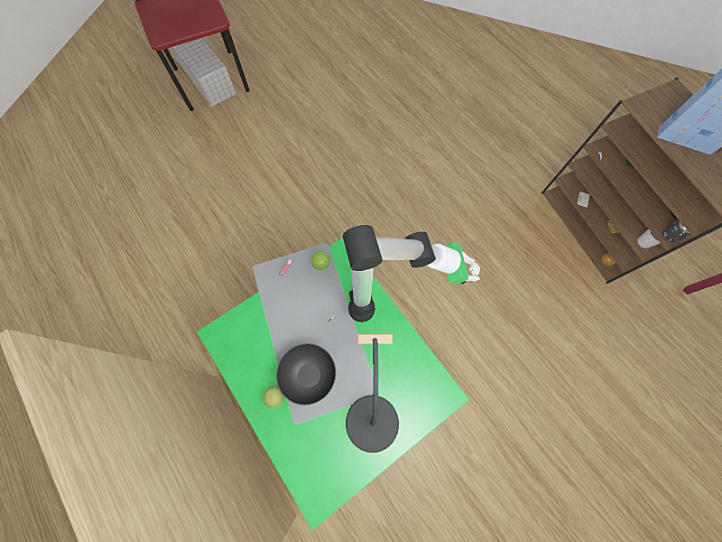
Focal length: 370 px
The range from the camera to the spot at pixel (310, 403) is 3.7 ft.
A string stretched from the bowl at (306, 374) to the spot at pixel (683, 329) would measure 6.5 ft.
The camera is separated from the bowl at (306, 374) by 4.0 ft.
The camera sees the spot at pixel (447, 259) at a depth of 3.4 ft.
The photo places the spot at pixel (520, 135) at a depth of 7.7 ft.
